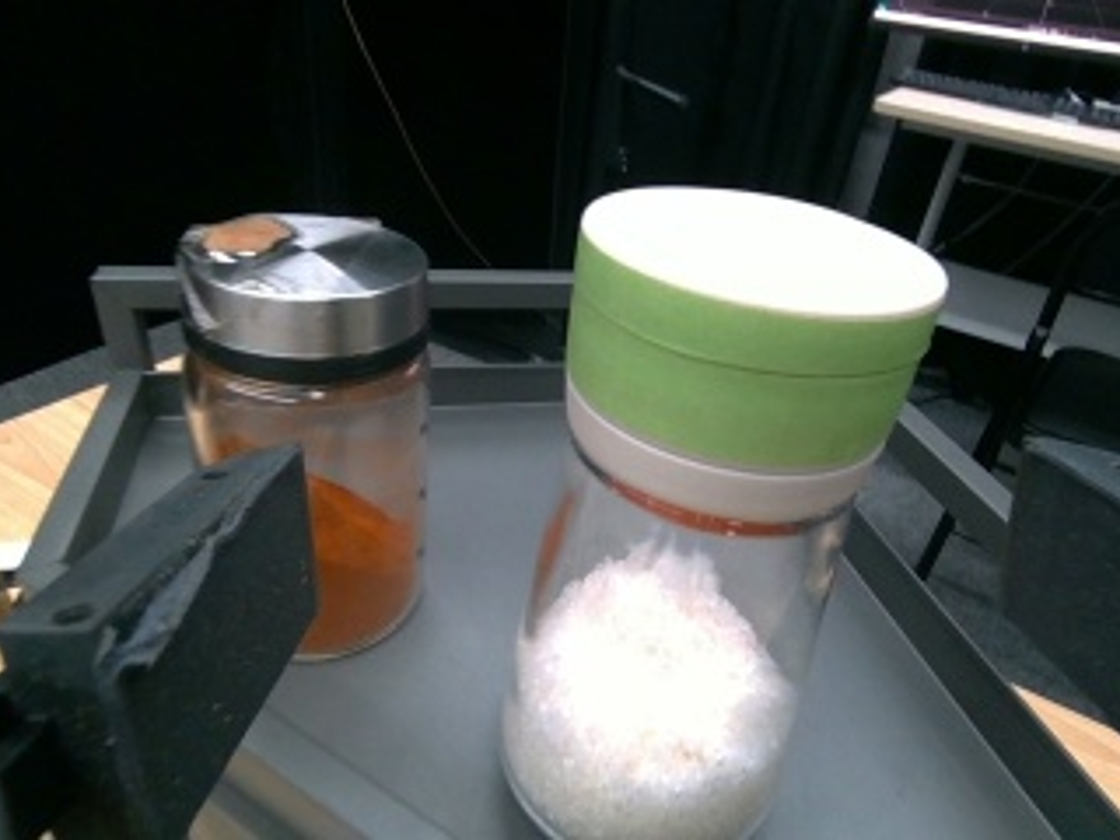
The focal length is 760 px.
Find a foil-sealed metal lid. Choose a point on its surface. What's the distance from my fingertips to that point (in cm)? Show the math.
Where the fingertips would meet: at (647, 464), depth ≈ 11.2 cm
Foil-sealed metal lid: at (302, 285), depth ≈ 14.8 cm
Forward = object depth - fingertip depth = 14.8 - 11.2 = 3.6 cm
Right of the fingertips ≈ -6.4 cm
Down from the fingertips ≈ -3.3 cm
Straight-line distance = √(forward² + right² + down²) = √(3.6² + (-6.4)² + (-3.3)²) = 8.1 cm
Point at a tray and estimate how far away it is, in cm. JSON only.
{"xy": [925, 757], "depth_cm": 19.7}
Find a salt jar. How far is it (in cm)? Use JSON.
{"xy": [754, 306], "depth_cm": 9.4}
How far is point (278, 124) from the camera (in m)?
1.36
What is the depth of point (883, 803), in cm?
18.5
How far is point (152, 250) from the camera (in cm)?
133.8
